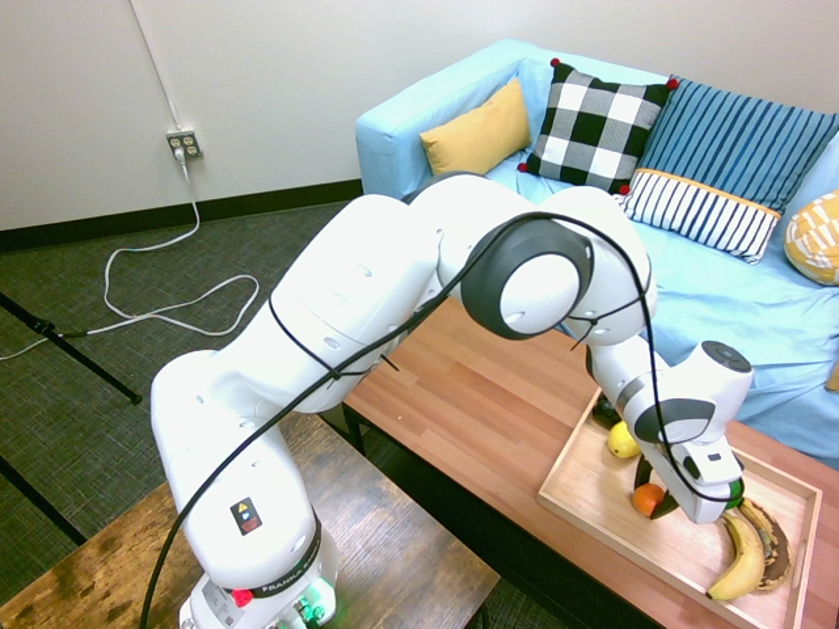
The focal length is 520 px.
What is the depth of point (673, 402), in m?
0.662
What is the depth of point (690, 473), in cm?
74.7
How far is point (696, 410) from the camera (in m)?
0.663
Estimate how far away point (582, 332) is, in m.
0.551
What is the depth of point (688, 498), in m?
0.769
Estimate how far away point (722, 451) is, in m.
0.738
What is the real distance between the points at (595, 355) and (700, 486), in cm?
23.0
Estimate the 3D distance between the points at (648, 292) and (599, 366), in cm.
25.3
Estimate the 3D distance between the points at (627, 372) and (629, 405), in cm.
4.6
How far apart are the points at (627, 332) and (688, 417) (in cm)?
20.8
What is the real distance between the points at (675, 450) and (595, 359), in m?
0.177
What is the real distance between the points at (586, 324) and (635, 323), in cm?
4.8
